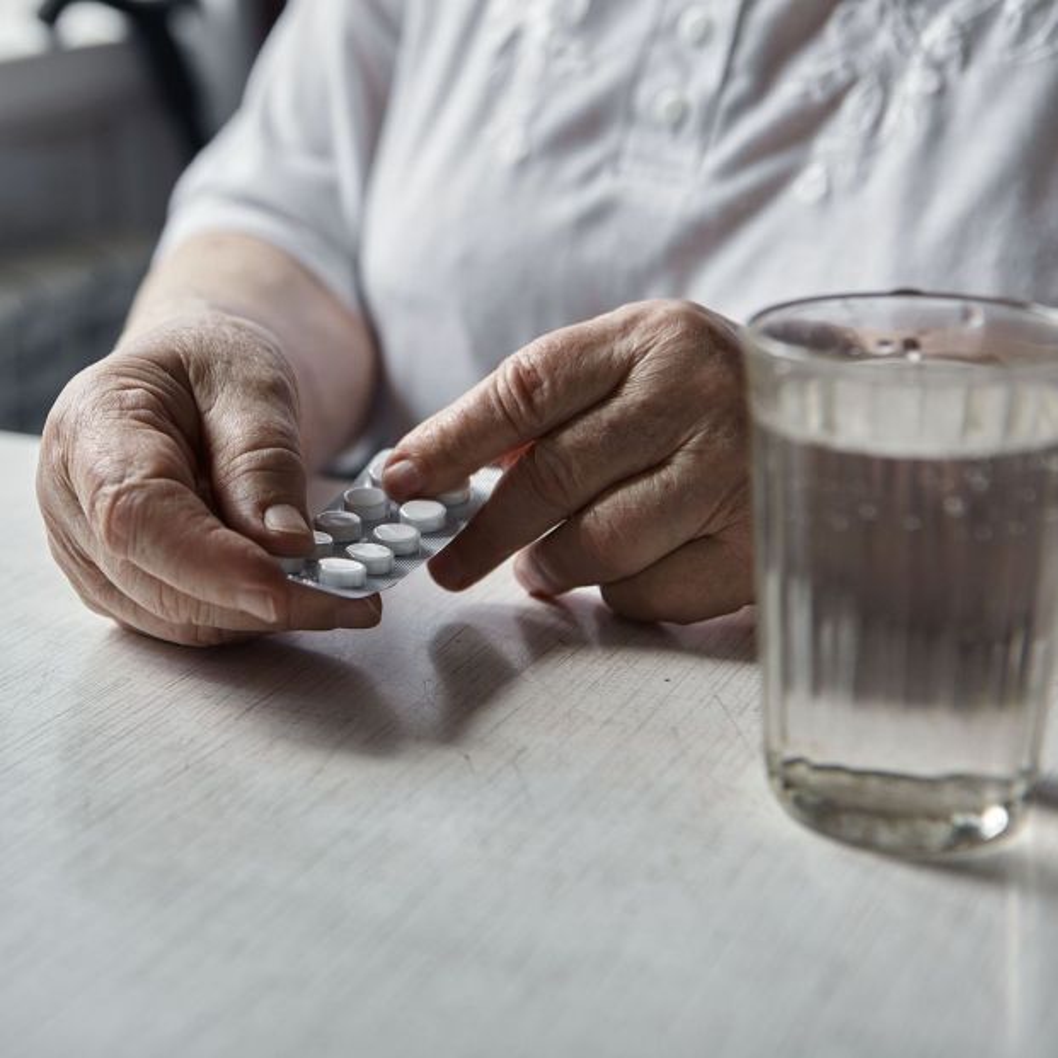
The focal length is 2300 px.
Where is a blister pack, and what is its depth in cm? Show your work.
Position in the image: (384, 532)
Opposite edges: (288, 576), (501, 472)
Size in pixels = √((501 − 288)² + (576 − 472)²) = 237 px
Real size ≈ 6.8 cm
Distance = focal length × real size / size in pixels = 2300 × 6.8 / 237 = 66.0 cm
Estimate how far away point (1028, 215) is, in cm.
81.5
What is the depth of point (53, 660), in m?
0.671
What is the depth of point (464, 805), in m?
0.591
